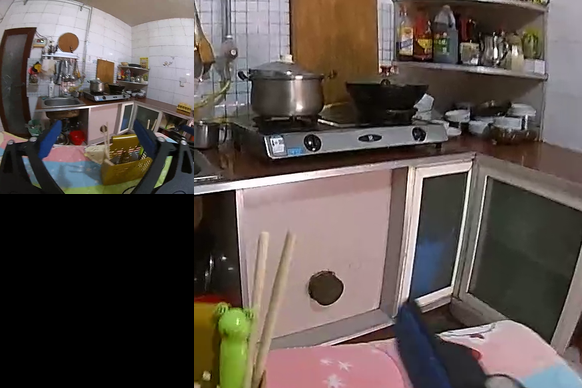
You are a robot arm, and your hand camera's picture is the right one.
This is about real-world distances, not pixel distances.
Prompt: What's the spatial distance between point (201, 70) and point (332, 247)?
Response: Approximately 78.4 centimeters.

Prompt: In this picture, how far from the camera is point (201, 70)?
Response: Approximately 131.9 centimeters.

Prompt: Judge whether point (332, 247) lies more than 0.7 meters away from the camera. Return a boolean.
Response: True

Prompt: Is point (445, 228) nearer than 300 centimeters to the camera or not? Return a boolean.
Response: True

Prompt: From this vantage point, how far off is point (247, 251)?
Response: Approximately 110.8 centimeters.

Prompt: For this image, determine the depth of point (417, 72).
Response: Approximately 194.0 centimeters.

